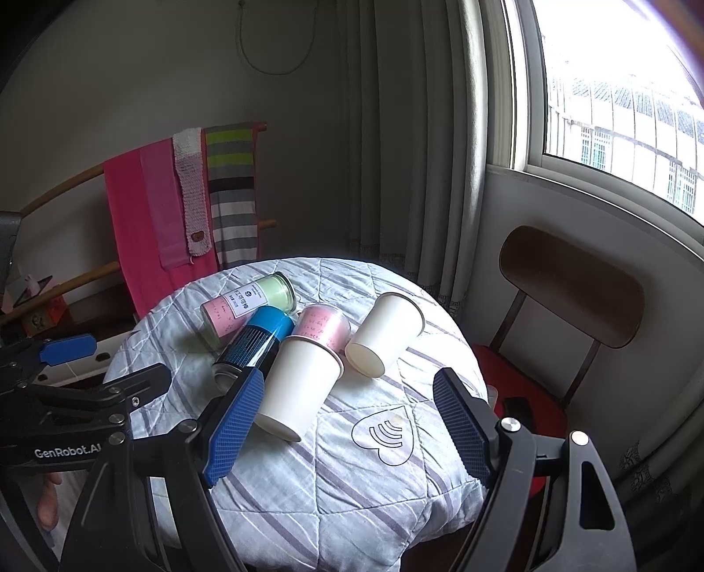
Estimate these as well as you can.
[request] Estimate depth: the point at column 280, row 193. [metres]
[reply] 1.367 m
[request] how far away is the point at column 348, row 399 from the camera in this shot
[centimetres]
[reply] 27.4 cm
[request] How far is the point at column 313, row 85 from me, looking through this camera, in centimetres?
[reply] 114.8 cm
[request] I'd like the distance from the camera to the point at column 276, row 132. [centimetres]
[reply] 120.2 cm
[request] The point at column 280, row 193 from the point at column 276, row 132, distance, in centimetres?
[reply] 35.0 cm
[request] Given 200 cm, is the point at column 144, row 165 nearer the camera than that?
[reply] yes
